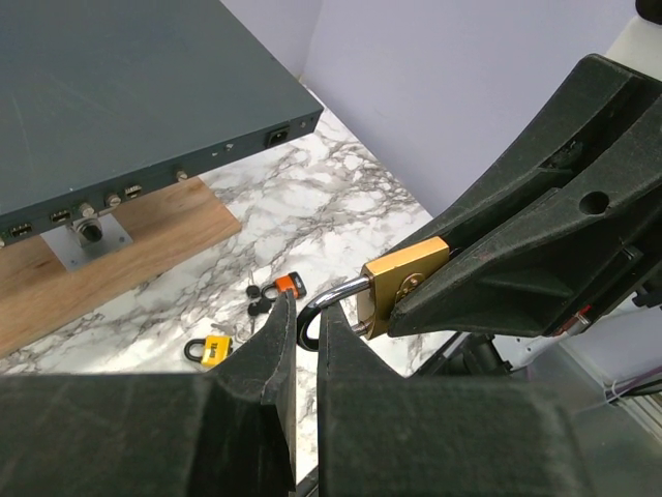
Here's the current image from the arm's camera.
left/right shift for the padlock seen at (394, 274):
right: 27 mm
